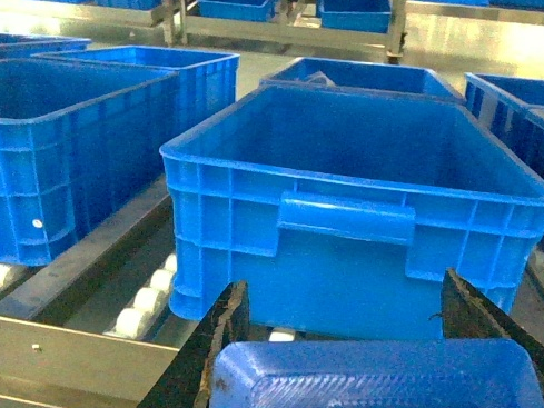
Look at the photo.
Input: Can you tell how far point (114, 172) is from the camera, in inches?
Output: 24.2 in, roughly.
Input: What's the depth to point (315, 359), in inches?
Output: 2.5 in or so.
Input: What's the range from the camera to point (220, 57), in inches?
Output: Maybe 46.7 in.
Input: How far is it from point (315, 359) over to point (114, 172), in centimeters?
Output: Close to 59.6 cm.
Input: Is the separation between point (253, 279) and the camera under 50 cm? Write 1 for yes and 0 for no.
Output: 1
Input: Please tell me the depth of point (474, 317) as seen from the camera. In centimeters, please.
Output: Estimated at 7.2 cm.
